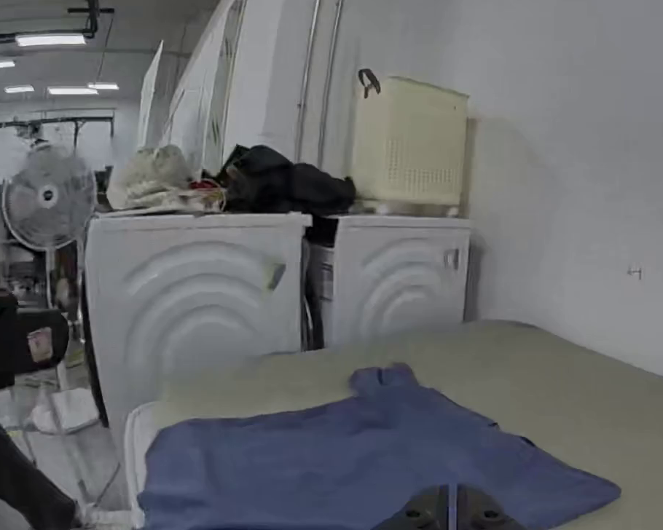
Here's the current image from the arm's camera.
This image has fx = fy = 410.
The photo places the spot at (x=636, y=343) at a depth of 96.2 centimeters.
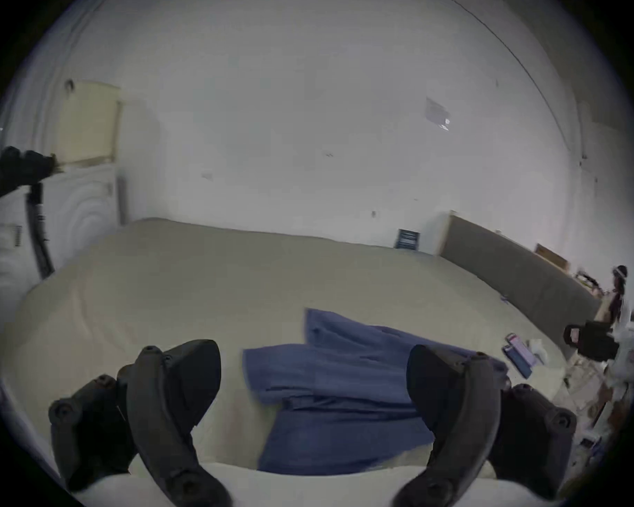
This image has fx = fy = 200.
The photo places the spot at (x=349, y=228) at a depth of 115.8 centimeters.
